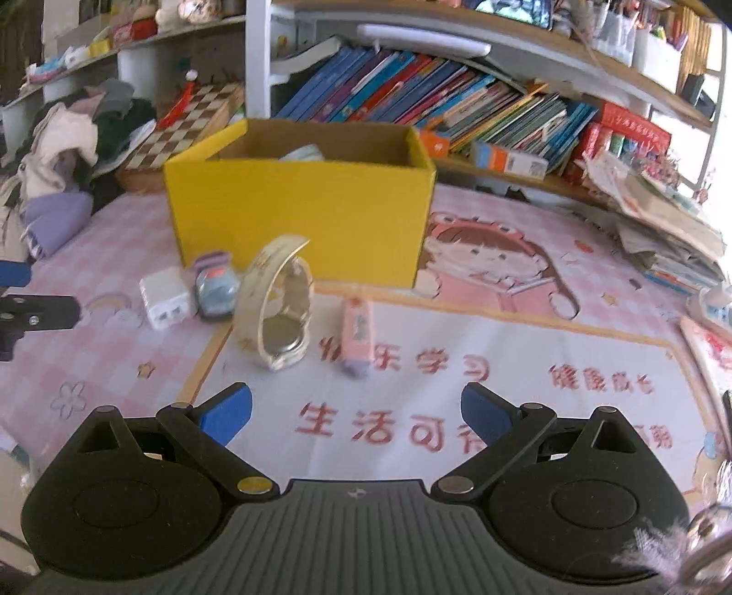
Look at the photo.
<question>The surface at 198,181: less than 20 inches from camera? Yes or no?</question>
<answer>Yes.</answer>
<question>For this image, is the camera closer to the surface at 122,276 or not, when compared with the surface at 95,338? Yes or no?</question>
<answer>No.</answer>
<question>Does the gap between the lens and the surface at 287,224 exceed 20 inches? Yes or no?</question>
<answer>No.</answer>
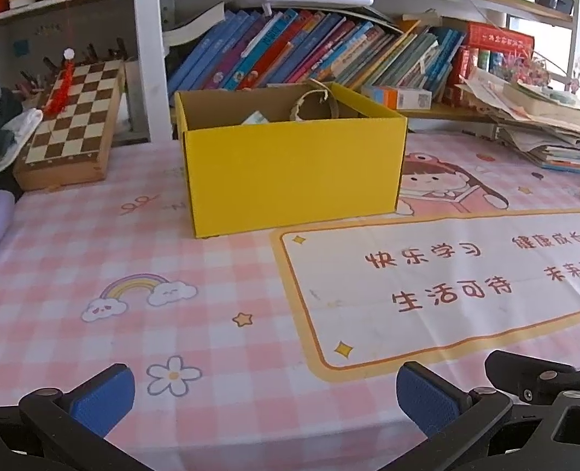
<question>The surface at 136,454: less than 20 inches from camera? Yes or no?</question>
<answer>Yes.</answer>
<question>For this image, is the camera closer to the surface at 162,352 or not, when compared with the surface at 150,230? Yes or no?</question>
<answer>Yes.</answer>
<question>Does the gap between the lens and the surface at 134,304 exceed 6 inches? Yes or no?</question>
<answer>Yes.</answer>
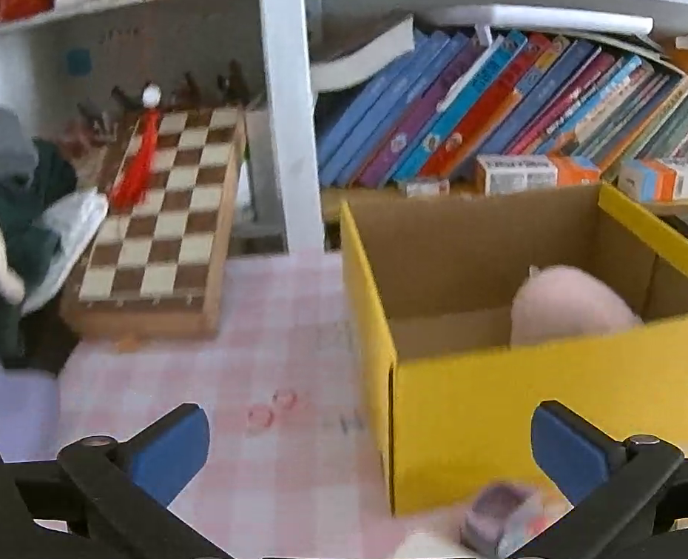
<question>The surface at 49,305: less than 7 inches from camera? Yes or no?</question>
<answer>No.</answer>
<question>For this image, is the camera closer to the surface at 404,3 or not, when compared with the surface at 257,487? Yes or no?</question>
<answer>No.</answer>
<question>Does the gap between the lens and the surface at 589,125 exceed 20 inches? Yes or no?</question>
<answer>Yes.</answer>
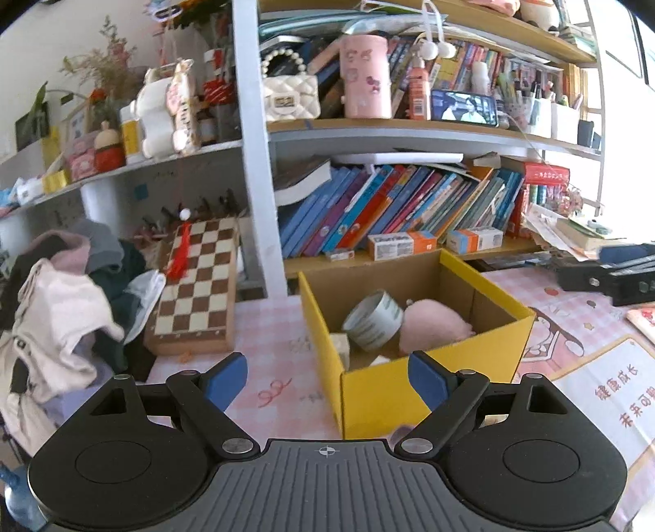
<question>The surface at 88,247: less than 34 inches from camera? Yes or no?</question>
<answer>Yes.</answer>
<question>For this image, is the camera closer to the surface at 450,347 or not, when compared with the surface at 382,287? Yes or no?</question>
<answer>Yes.</answer>
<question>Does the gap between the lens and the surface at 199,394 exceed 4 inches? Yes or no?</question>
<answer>No.</answer>
